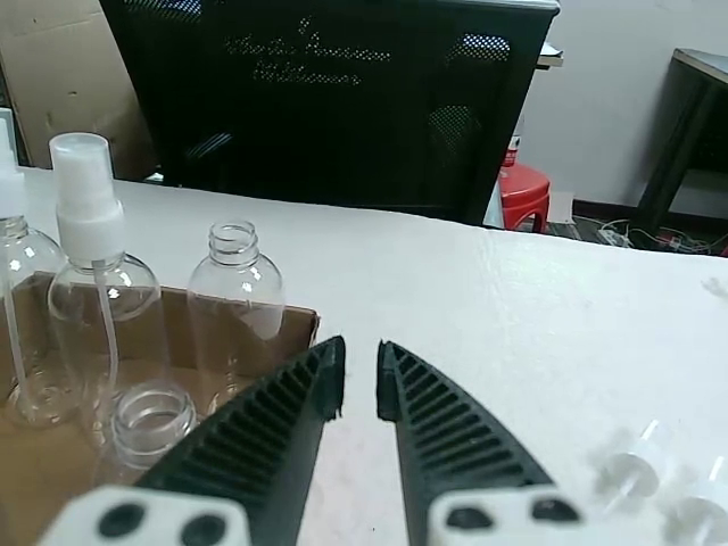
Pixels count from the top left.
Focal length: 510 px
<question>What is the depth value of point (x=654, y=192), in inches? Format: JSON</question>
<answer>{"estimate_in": 89.2}</answer>
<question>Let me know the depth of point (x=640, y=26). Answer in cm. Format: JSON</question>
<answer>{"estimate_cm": 194.8}</answer>
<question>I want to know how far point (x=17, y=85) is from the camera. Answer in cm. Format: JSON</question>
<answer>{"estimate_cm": 115.1}</answer>
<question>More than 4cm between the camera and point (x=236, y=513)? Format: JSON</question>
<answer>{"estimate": true}</answer>
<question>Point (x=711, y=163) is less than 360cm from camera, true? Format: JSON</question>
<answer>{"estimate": true}</answer>
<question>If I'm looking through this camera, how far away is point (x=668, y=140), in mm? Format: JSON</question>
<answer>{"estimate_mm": 2162}</answer>
